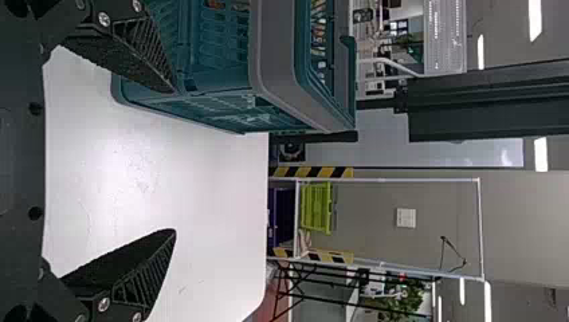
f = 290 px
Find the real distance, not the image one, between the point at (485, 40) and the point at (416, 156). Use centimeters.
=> approx. 438.9 cm
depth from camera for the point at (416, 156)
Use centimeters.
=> approx. 210.3 cm
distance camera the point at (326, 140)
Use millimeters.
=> approx. 1814 mm
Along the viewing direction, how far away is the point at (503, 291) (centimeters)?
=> approx. 370.3 cm
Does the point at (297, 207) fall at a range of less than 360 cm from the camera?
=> yes
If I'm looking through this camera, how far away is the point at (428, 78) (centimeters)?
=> approx. 145.0 cm
